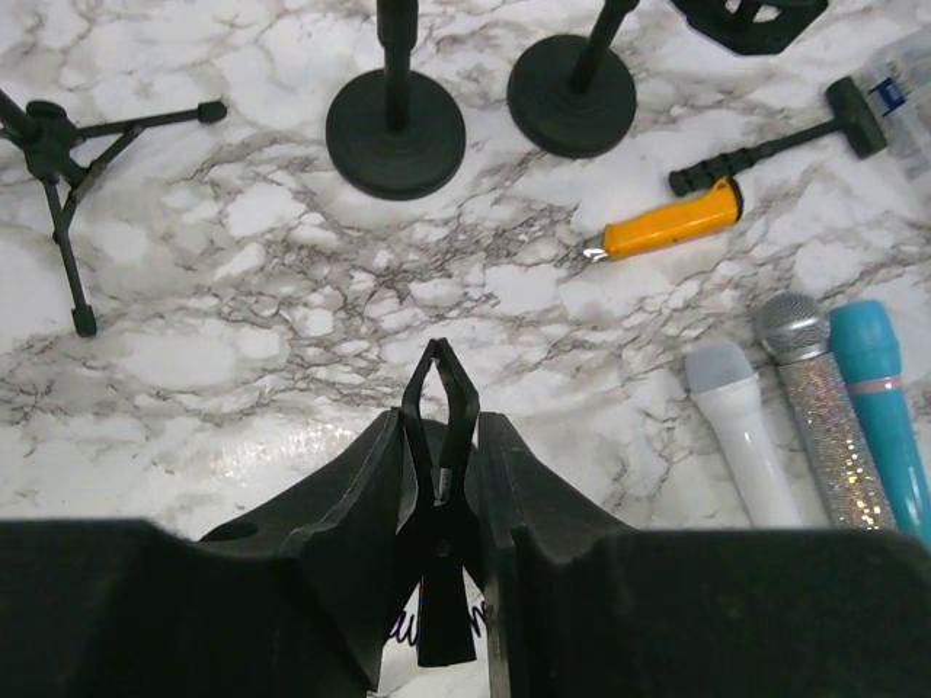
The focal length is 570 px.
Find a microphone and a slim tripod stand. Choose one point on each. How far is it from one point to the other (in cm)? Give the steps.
Microphone: at (793, 327), depth: about 41.5 cm
Slim tripod stand: at (44, 131), depth: about 35.1 cm
Offset in the image plane: about 51.6 cm
Depth offset = 41.5 - 35.1 = 6.4 cm
Total distance = sqrt(offset in the image plane^2 + depth offset^2) = sqrt(51.6^2 + 6.4^2) = 52.0 cm
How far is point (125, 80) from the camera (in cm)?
43.6
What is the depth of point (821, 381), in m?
0.417
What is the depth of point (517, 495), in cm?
8.9
